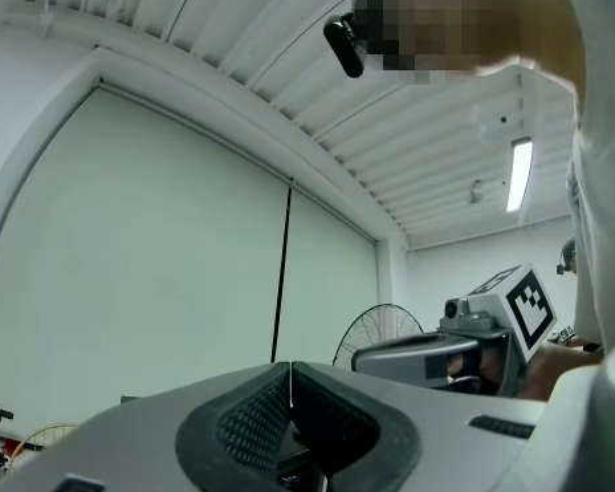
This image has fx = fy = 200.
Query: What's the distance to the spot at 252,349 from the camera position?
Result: Looks like 112.4 cm.
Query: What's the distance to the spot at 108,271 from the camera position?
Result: Looks like 66.6 cm.
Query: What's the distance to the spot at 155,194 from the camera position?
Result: Looks like 91.1 cm.
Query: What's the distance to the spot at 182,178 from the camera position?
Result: Looks like 104.3 cm.
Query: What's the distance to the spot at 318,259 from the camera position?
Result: Looks like 177.3 cm.
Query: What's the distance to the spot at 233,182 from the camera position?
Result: Looks like 131.2 cm.
